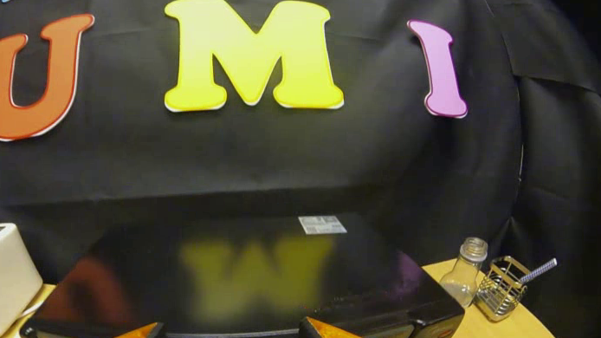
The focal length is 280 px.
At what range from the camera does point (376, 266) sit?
0.208 metres

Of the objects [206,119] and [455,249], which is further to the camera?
[455,249]

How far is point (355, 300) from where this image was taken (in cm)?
16.4

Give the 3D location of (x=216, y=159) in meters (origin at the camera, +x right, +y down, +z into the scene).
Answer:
(-0.144, -0.022, 0.467)

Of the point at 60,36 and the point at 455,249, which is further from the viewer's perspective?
the point at 455,249

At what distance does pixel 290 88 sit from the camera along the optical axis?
50.9 centimetres

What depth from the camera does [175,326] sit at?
12.2 centimetres

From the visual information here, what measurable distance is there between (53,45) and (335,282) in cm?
64.2

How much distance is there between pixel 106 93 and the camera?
1.285 feet

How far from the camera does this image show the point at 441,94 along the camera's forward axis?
0.594 m

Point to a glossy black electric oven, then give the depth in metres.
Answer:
(237, 282), 0.176 metres

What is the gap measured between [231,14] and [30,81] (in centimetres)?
42.7

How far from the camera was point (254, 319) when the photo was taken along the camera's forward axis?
0.139 meters

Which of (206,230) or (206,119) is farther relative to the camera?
(206,119)

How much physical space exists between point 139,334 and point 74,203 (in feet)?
1.404

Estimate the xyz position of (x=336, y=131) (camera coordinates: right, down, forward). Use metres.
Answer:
(0.072, -0.084, 0.537)

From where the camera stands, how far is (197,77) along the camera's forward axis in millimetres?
451

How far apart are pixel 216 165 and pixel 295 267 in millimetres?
315
